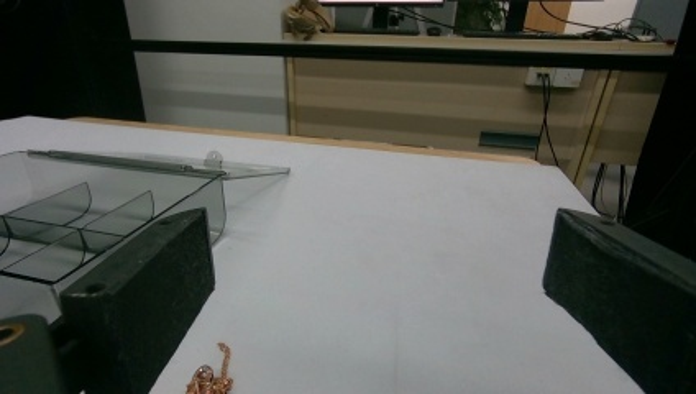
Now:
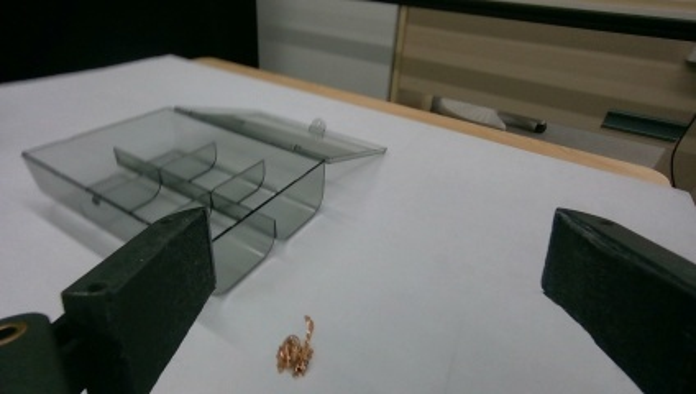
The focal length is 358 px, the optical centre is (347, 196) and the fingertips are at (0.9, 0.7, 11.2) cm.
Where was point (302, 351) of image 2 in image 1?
[217, 383]
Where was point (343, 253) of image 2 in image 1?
[257, 269]
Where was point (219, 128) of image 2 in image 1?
[87, 164]
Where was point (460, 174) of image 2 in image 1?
[367, 180]
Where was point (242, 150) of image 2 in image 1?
[121, 186]
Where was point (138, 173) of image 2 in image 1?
out of view
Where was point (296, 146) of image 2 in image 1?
[186, 167]
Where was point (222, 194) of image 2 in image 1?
[99, 230]
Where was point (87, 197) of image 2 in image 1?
out of view
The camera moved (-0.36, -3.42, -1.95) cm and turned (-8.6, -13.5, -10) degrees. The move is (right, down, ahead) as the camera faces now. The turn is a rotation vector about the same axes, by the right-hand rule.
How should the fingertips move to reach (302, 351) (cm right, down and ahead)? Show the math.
Same point in image 1: (217, 383)
Lens distortion: small
Without the rotation = (217, 383) rotated by (8.6, 13.5, 10) degrees = (289, 295)
Parallax in y = 295 − 351 = -56 px
Pixels from centre = 295 − 196 = 99 px
Depth = (focal length × move down − pixels from centre × move ahead) / parallax = (358 × (-3.42) − 99 × (-1.95)) / (-56) = (-1224.36 − (-193.05)) / (-56) = -1031.31 / (-56) = 18.4 cm
Right of the camera = (x − centre x) × depth / focal length = (302 − 347) × 18.4 / 358 = -2.3 cm
Down from the camera = (y − centre y) × depth / focal length = (351 − 196) × 18.4 / 358 = 8.0 cm
From the fingertips = (right, down, depth) − fingertips = (-2.3, 8.0, 18.4) − (0.9, 0.7, 11.2) = (-3.2, 7.3, 7.2) cm
Would closing now pinch that exact spot? no
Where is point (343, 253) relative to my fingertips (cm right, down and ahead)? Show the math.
Same point in image 1: (257, 269)
Lens distortion: small
Without the rotation = (257, 269) rotated by (8.6, 13.5, 10) degrees = (338, 204)
Parallax in y = 204 − 253 = -49 px
Pixels from centre = 204 − 196 = 8 px
Depth = (focal length × move down − pixels from centre × move ahead) / parallax = (358 × (-3.42) − 8 × (-1.95)) / (-49) = (-1224.36 − (-15.6)) / (-49) = -1208.76 / (-49) = 24.7 cm
Right of the camera = (x − centre x) × depth / focal length = (343 − 347) × 24.7 / 358 = -0.3 cm
Down from the camera = (y − centre y) × depth / focal length = (253 − 196) × 24.7 / 358 = 3.9 cm
From the fingertips = (right, down, depth) − fingertips = (-0.3, 3.9, 24.7) − (0.9, 0.7, 11.2) = (-1.2, 3.2, 13.5) cm
Would closing now pinch that exact spot? no
